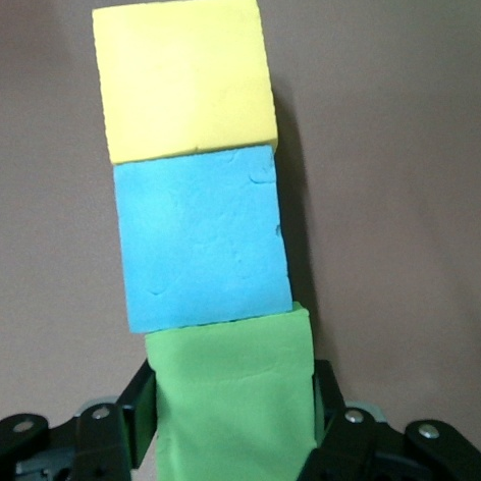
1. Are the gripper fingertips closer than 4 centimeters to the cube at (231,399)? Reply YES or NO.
YES.
